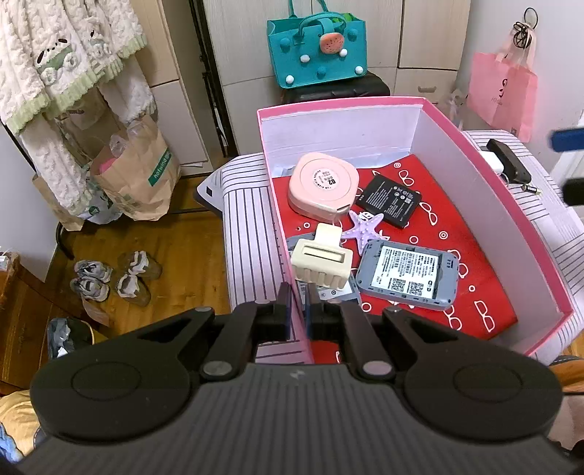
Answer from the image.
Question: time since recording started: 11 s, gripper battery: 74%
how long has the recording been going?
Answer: it's been going for 11 s.

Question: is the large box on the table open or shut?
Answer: it's open, so you can see the things inside.

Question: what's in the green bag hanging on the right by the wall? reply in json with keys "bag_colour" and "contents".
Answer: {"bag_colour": "pink, not green", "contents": "can't be seen"}

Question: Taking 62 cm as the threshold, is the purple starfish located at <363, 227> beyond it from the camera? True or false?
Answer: False.

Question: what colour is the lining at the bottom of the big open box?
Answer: red with a white pattern

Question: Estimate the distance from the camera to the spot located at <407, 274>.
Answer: Approximately 24.2 cm.

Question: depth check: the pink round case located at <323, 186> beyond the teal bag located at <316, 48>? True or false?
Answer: False.

